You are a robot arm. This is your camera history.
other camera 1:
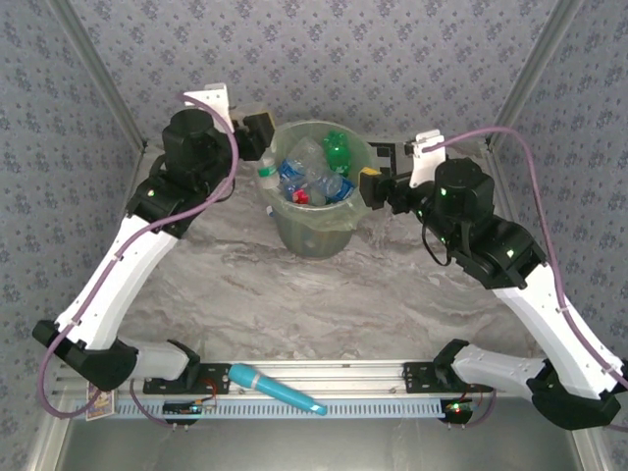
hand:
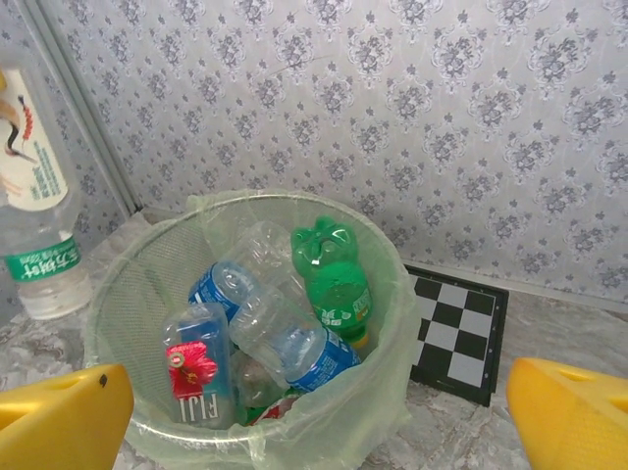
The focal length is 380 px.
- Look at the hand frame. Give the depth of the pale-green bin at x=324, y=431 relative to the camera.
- 9.1 in.
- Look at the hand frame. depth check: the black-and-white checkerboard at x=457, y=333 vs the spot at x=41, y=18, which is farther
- The spot at x=41, y=18.
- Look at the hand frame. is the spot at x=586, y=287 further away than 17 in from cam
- Yes.
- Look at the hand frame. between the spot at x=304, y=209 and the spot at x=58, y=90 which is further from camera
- The spot at x=58, y=90.
